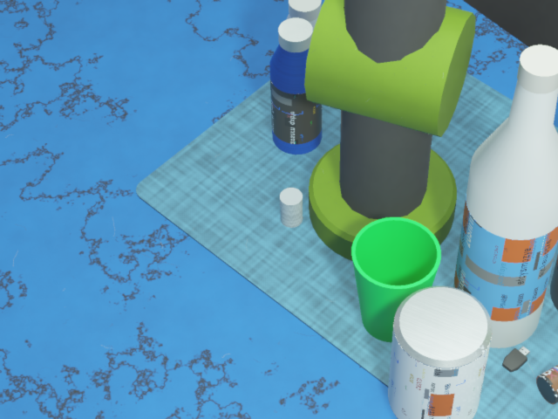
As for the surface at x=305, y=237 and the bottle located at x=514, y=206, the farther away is the surface at x=305, y=237.
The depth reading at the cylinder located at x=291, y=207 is 1171 millimeters.
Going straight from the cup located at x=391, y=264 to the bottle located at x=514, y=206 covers 177 millimeters.
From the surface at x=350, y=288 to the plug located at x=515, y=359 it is 155 millimeters.
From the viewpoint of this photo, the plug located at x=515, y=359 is 1096 millimeters away.
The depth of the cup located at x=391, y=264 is 1116 millimeters.
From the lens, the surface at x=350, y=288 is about 1151 millimeters away.
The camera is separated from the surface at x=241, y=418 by 1076 millimeters.
